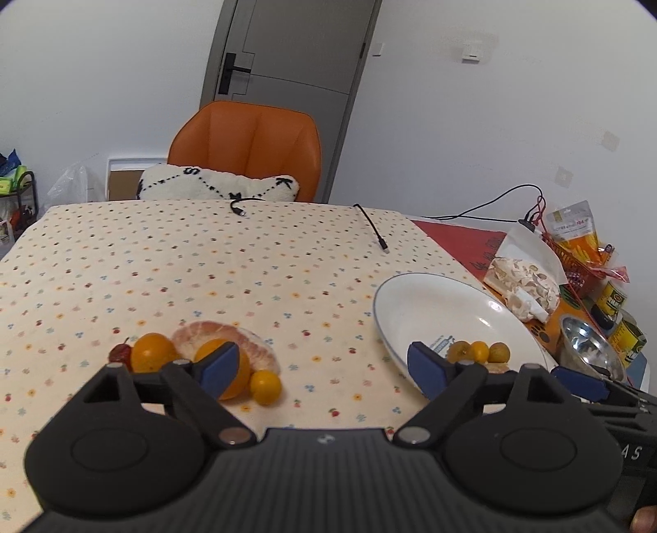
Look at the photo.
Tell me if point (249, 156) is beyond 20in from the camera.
Yes.

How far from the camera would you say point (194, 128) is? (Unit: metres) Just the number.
0.799

